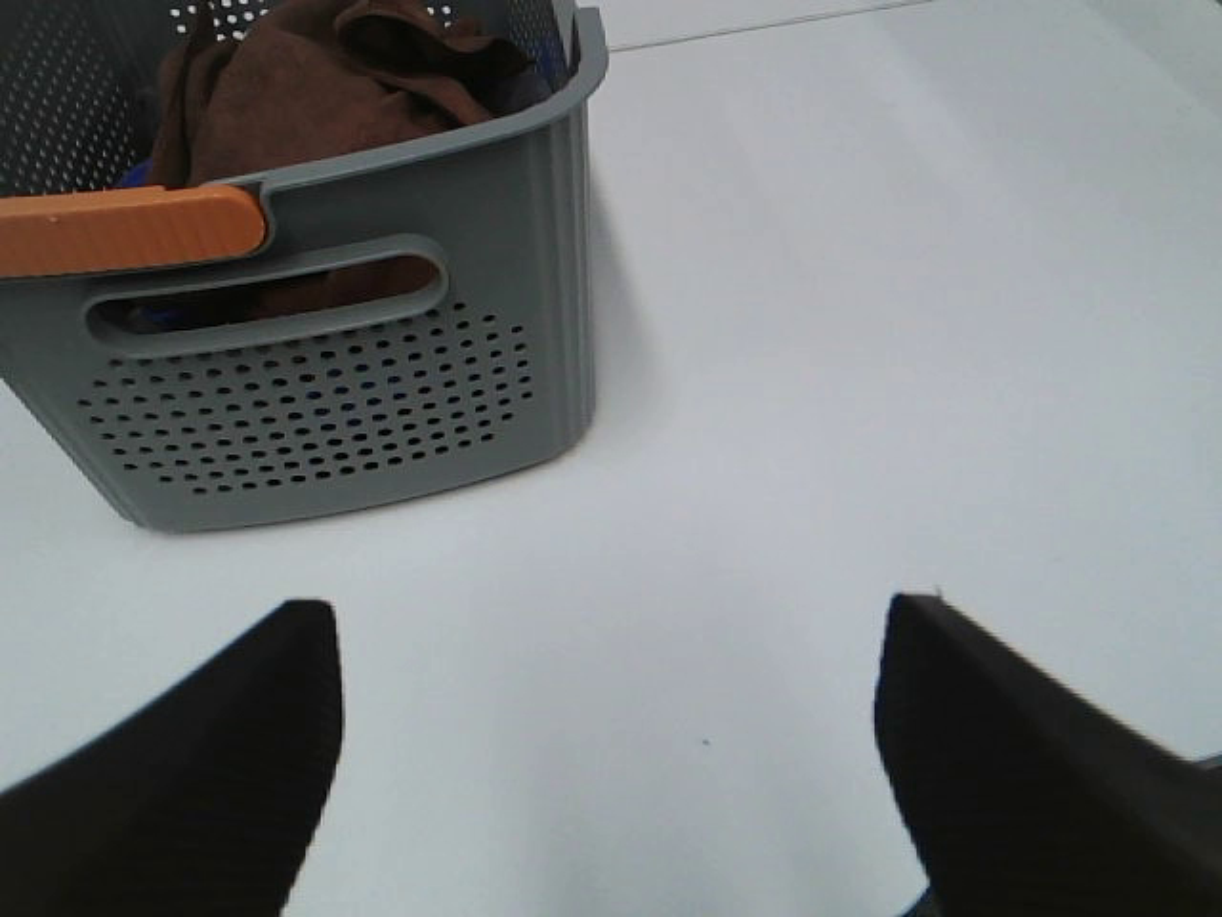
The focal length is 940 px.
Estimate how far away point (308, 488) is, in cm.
41.0
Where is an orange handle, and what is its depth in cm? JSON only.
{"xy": [134, 228], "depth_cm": 28.4}
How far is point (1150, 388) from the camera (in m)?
0.467
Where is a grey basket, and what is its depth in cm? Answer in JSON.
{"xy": [455, 383], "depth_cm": 38.2}
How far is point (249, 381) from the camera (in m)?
0.352
